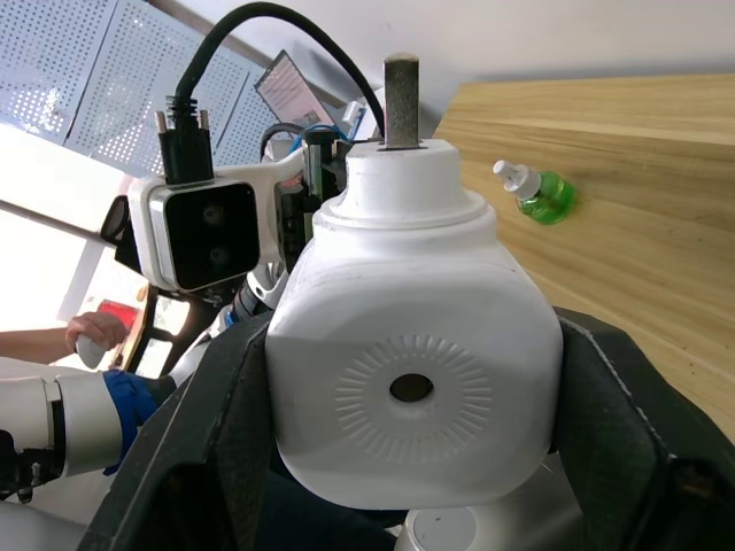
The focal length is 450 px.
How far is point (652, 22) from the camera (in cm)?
34.3
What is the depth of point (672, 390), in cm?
6.4
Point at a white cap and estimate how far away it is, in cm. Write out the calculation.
Pixel: (520, 179)
Edges: (495, 163), (537, 192)
Apparent size = √((537 - 495)² + (192 - 163)²) = 51 px
Actual size ≈ 4.6 cm
Depth = focal length · actual size / apparent size = 450 · 4.6 / 51 = 40.6 cm
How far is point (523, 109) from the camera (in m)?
0.516
